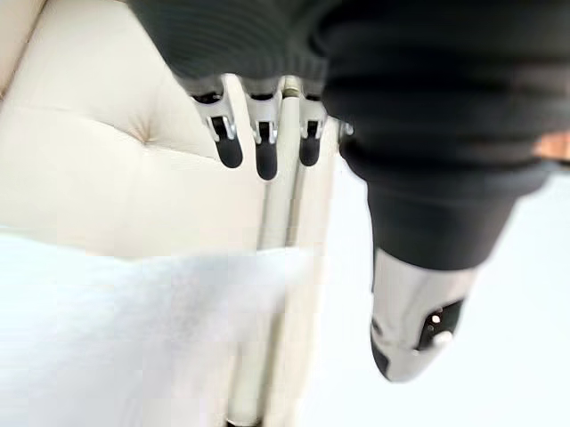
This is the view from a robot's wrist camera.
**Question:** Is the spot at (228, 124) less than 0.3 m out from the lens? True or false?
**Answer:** True.

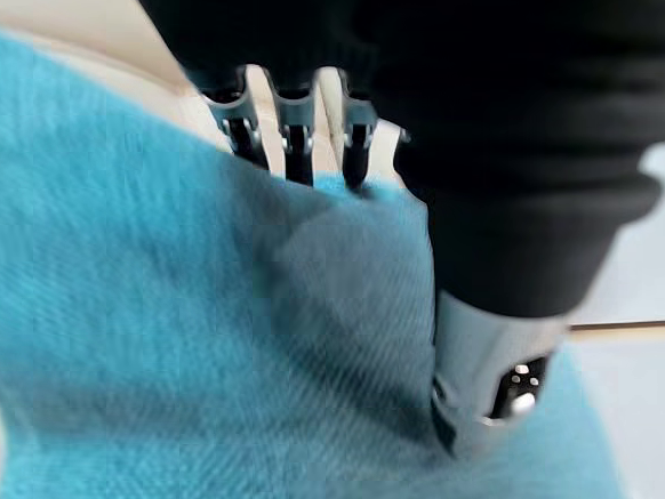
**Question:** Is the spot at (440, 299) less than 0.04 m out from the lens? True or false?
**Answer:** False.

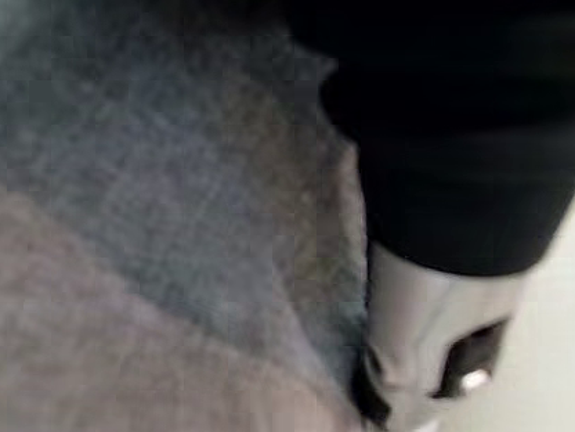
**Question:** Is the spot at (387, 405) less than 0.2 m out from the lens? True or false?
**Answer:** True.

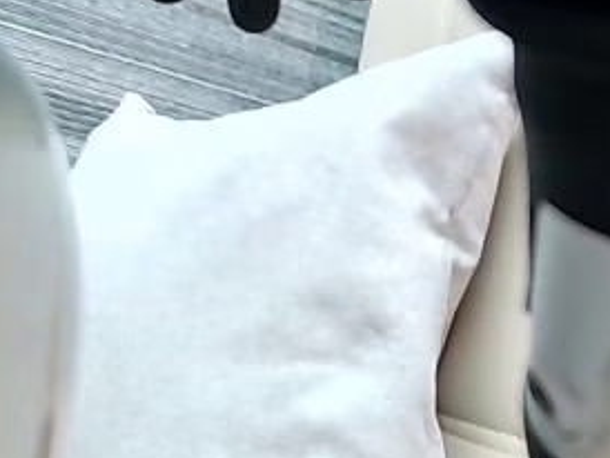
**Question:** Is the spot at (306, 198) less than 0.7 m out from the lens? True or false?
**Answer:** True.

